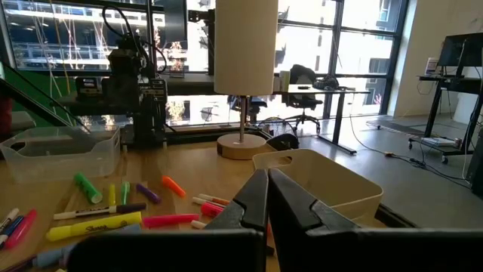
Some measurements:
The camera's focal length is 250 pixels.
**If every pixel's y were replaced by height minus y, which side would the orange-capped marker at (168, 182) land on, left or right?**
left

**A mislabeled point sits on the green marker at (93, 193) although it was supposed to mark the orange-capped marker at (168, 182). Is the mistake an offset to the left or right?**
left

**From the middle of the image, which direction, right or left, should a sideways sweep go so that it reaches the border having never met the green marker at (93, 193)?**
right

